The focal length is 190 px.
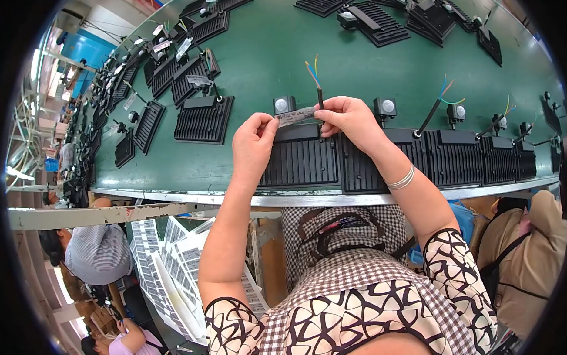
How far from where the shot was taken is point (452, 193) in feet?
0.896

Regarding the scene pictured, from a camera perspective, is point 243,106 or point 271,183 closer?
point 271,183

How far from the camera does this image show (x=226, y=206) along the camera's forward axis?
288 mm

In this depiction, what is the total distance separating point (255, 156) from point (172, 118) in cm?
42.6

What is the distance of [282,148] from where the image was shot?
0.370m

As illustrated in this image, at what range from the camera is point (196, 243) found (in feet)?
1.313

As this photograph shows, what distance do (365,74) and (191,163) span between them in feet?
1.607

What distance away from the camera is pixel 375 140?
24.1 centimetres

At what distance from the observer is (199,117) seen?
43.9 cm

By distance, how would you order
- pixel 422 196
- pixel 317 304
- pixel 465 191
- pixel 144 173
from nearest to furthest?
pixel 317 304, pixel 422 196, pixel 465 191, pixel 144 173

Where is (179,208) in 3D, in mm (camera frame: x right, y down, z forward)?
(-271, 81, 426)

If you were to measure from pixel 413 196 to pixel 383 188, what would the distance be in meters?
0.082

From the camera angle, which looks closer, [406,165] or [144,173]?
[406,165]

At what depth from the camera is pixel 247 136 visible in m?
0.277

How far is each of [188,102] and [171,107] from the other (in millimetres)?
122

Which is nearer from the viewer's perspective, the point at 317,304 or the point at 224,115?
the point at 317,304

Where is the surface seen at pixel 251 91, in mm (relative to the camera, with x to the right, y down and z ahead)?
(-81, -216, 428)

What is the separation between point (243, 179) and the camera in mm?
283

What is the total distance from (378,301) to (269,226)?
0.474m

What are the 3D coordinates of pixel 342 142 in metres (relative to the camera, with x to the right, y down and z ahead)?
(0.114, -0.069, 0.347)

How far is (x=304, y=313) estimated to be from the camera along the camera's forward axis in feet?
0.607

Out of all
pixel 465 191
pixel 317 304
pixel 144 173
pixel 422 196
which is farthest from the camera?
pixel 144 173

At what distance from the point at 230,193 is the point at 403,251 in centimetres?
46.0
